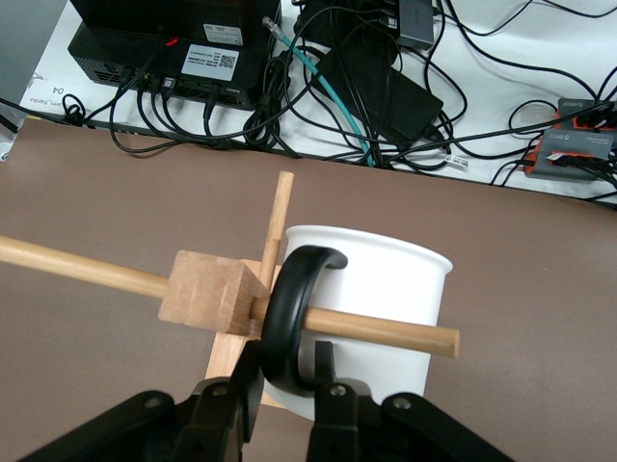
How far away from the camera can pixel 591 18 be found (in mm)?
626

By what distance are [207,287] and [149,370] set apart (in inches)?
14.56

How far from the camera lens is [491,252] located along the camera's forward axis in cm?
49.1

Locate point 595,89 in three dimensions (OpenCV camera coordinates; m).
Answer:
(0.446, -0.230, 0.583)

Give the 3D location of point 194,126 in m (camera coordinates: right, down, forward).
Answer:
(-0.170, -0.158, 0.540)

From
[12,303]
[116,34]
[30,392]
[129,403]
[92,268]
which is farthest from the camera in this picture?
[116,34]

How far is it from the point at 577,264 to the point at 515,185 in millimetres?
132

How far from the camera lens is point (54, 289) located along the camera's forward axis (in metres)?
0.461

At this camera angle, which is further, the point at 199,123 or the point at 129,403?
the point at 199,123

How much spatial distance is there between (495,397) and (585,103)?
1.413 ft

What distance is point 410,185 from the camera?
0.515m

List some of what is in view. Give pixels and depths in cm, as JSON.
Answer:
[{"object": "white cup", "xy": [386, 290], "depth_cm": 16.7}, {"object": "wood block", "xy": [207, 290], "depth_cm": 13.0}]

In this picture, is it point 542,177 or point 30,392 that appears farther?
point 542,177

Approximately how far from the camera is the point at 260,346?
141 millimetres

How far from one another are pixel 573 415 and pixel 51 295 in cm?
64.4

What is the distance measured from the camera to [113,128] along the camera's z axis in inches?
20.03

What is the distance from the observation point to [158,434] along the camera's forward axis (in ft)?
0.347

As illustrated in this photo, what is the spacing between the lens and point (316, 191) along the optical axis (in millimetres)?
508
